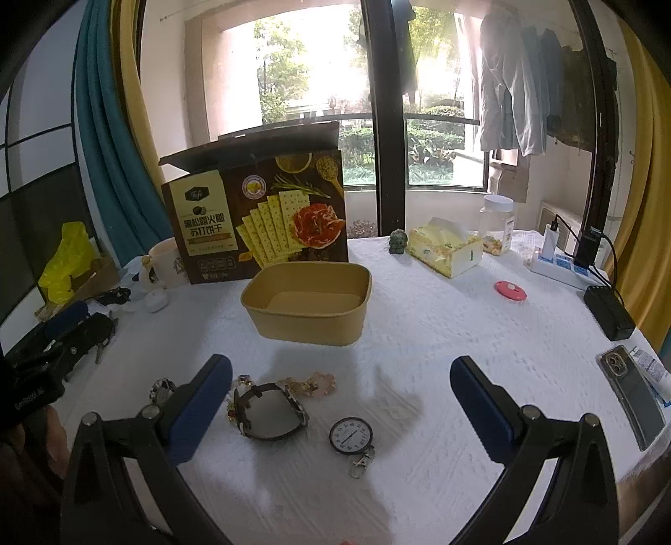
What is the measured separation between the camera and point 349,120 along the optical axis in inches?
72.70

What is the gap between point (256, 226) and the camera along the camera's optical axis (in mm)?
413

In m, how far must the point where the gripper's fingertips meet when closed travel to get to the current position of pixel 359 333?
0.187

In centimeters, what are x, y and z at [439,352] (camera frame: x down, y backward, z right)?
(8.5, -28.0, 11.9)

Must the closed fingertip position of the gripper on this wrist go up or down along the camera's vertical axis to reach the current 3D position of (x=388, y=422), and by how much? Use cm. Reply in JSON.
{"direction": "down", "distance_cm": 9.9}

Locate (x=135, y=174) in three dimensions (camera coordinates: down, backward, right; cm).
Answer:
(-26.2, -44.3, -50.2)

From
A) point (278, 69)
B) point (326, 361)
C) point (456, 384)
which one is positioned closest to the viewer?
point (456, 384)

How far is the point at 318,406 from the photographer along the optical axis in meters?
0.239

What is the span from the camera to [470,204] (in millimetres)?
1921

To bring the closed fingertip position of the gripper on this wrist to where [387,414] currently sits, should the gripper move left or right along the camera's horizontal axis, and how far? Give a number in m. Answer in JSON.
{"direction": "right", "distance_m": 0.046}

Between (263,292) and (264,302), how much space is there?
0.048 feet

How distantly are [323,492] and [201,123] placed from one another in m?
2.287

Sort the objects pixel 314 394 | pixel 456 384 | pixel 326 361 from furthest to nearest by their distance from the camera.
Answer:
pixel 326 361, pixel 314 394, pixel 456 384

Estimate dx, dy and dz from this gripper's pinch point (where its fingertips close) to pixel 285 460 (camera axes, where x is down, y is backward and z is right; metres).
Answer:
(0.127, -0.059, -0.050)

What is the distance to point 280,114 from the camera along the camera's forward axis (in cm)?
181.0

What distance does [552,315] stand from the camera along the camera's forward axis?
0.289m

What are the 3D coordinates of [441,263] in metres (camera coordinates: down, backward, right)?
(-0.031, -0.413, 0.174)

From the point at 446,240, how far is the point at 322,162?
0.245 metres

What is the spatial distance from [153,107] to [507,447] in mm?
2038

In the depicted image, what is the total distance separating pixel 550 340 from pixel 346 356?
280 millimetres

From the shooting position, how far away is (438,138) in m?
1.849

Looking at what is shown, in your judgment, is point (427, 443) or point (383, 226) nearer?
point (427, 443)

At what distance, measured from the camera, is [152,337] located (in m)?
0.332

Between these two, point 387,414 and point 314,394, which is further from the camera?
point 314,394

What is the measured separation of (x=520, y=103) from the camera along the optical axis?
0.796 metres

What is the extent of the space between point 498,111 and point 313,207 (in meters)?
1.467

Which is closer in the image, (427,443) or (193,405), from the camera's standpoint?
(193,405)
